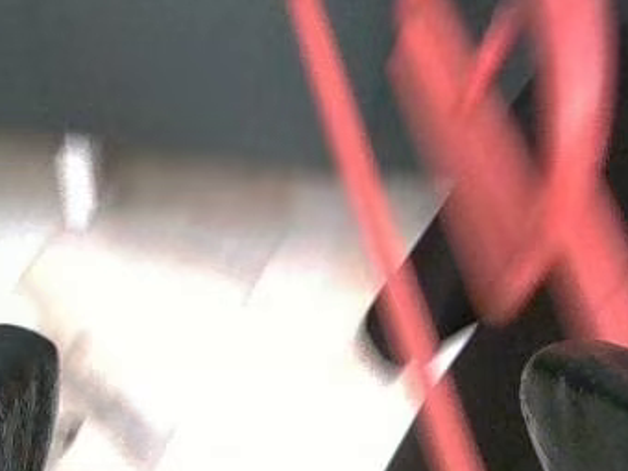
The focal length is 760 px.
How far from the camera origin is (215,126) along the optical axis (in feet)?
2.87

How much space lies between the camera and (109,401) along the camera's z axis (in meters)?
0.90

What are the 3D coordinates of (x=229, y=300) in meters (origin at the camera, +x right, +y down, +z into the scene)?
(-0.117, 0.090, 1.023)

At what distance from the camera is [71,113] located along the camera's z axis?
0.87 meters

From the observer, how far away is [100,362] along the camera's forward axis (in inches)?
36.67

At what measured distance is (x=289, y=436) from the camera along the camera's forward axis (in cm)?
89.1

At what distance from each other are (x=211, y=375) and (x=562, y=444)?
0.87 meters

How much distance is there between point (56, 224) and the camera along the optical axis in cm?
109.0

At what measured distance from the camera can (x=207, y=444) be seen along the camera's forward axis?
0.87m

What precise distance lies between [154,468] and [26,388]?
819mm

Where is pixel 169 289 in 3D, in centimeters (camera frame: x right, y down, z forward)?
(-20.3, 7.5, 102.6)

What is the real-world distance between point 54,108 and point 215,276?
1.053 feet

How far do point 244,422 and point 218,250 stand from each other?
0.928 ft

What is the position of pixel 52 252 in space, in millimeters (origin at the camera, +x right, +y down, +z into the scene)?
(-378, 24, 1052)

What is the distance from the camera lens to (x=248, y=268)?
1.07 metres

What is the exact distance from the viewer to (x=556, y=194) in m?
0.16
